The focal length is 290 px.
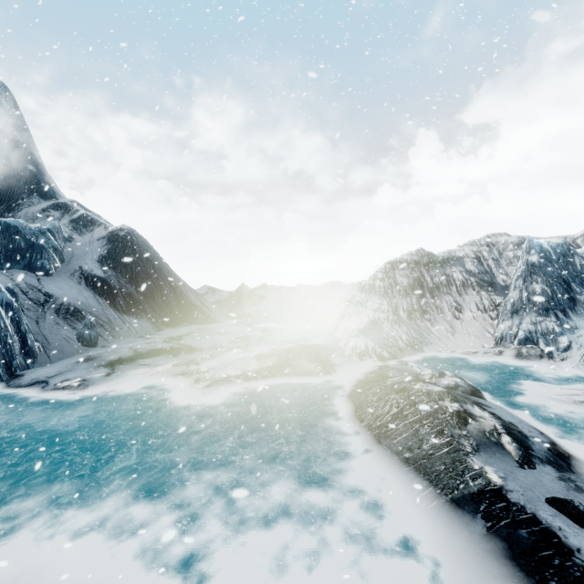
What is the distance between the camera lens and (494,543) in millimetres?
3992

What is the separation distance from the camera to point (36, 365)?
16.2 meters

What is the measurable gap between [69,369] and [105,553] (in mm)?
12820

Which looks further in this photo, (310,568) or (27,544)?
(27,544)

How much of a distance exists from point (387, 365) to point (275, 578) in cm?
904

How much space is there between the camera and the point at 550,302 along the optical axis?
13.4 m

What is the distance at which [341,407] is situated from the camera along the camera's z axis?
28.8ft

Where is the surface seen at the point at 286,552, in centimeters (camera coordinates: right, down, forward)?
(-9, 394, 441)

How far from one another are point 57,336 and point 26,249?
927cm

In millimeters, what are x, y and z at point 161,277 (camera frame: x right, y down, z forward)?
(-12970, -1401, 28922)

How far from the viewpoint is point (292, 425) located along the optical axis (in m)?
8.24

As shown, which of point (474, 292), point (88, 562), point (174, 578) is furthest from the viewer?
point (474, 292)

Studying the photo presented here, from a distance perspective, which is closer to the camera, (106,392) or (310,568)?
(310,568)

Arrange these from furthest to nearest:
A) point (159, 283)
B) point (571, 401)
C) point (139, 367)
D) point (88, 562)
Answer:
point (159, 283), point (139, 367), point (571, 401), point (88, 562)

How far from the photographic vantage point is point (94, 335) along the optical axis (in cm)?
1989

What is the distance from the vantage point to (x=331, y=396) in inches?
386

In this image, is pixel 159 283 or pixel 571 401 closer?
pixel 571 401

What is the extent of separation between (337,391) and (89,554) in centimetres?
736

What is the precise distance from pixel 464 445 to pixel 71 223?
37491 mm

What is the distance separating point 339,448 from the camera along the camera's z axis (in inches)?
271

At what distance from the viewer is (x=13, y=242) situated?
2236 centimetres

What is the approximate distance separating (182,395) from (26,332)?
42.8 feet

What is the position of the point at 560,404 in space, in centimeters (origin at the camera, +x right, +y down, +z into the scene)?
(725, 304, 788)
